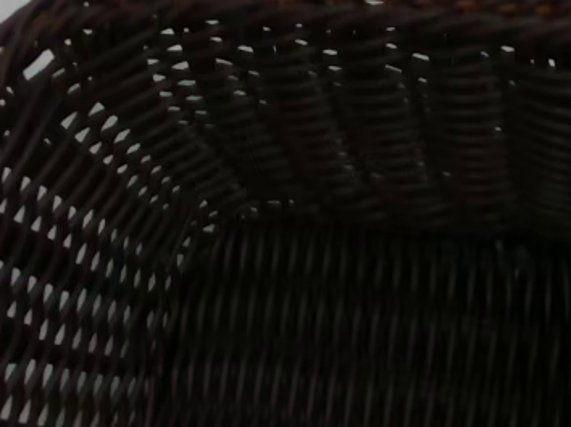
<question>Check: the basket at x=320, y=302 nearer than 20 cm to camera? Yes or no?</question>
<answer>No</answer>
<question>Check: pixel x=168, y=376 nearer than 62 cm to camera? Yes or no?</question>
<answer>Yes</answer>
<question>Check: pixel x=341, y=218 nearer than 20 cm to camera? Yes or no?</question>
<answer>No</answer>
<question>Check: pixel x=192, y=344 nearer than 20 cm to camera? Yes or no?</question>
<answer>No</answer>
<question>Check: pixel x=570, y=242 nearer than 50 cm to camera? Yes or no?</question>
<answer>Yes</answer>
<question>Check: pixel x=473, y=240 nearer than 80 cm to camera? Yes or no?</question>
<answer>Yes</answer>
